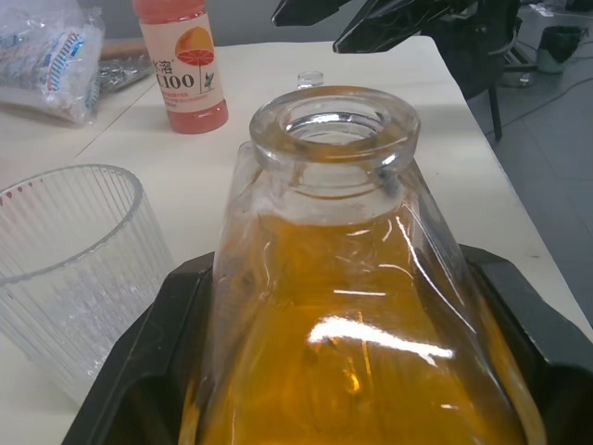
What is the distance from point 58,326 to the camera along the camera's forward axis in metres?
0.122

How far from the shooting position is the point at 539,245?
0.218 m

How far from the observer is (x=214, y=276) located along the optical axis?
0.230ft

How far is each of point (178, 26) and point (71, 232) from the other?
9.23 inches

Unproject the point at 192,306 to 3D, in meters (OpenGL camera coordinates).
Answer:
(-0.017, -0.014, -0.062)

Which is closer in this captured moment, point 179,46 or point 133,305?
point 133,305

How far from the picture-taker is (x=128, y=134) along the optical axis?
38.1cm

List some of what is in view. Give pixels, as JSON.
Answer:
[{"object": "square bottle", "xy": [334, 307]}]

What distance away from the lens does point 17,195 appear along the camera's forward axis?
0.485 ft

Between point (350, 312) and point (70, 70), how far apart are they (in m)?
0.451

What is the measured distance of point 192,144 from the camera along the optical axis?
0.355m

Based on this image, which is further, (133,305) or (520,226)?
(520,226)

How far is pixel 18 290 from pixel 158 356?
82 mm

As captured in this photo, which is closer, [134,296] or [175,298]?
[175,298]

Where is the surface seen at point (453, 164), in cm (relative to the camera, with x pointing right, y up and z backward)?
(12.8, 4.6, -28.9)

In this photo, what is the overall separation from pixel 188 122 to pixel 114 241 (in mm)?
267

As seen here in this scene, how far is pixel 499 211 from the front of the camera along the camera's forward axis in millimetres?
244

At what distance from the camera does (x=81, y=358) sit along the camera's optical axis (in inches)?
5.26
